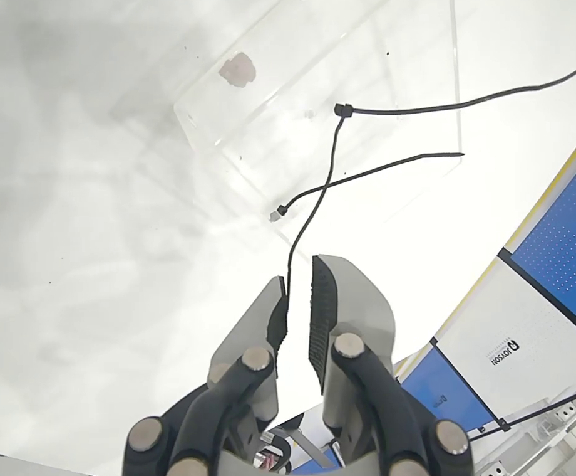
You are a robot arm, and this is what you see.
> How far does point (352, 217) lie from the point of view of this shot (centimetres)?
I'd estimate 21.7 centimetres.
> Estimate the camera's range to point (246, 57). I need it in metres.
About 0.120 metres from the camera.
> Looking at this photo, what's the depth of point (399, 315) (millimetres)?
I'd estimate 414 millimetres.
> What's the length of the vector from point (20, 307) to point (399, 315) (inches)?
The distance is about 15.5 inches.
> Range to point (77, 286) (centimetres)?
Its depth is about 16.1 centimetres.
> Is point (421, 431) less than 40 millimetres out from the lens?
No
